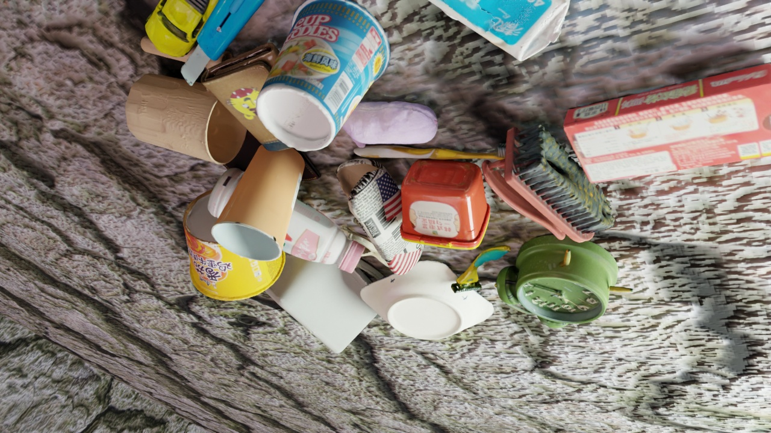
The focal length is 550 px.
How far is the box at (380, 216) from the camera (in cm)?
64.9
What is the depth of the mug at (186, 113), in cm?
60.3
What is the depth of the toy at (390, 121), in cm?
55.4
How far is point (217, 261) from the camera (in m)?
0.720
